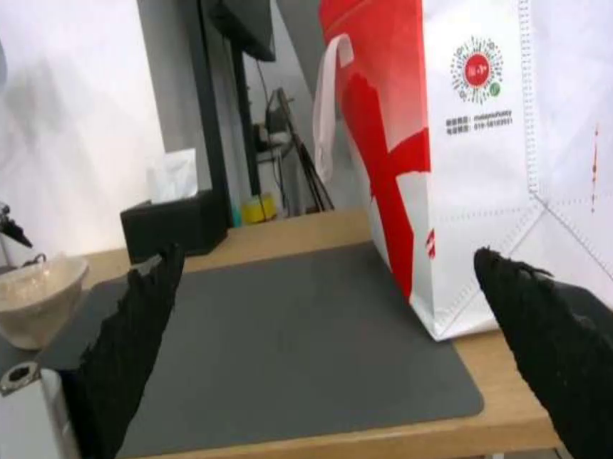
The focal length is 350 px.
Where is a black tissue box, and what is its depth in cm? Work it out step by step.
Location: (192, 223)
Endpoints: (125, 237), (225, 218)
Apparent span = √((225 − 125)² + (237 − 218)²) = 102 px
Real span ≈ 22.8 cm
Distance from the camera = focal length × real span ÷ apparent span = 350 × 22.8 ÷ 102 = 78.2 cm
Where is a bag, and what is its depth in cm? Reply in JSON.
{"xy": [492, 111], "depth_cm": 31.4}
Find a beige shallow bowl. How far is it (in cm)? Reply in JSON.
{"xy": [35, 287], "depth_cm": 58.6}
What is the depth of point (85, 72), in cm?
88.2
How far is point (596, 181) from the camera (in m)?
0.320
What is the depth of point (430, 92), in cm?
31.7
